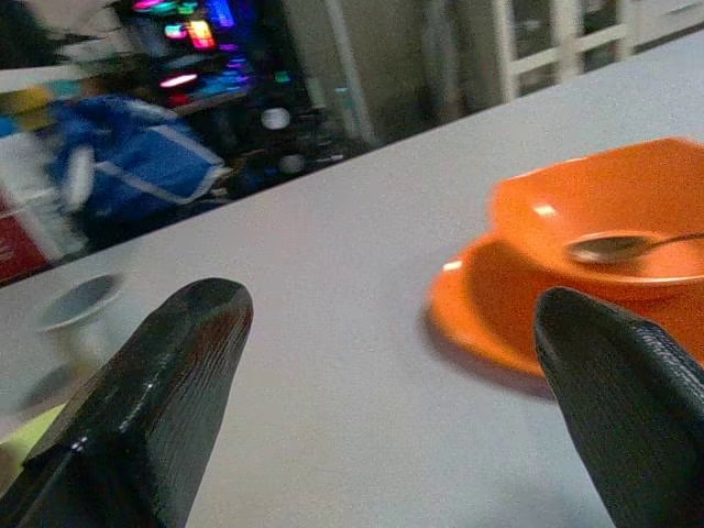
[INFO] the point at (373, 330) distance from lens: 35cm
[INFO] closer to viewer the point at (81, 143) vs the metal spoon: The metal spoon
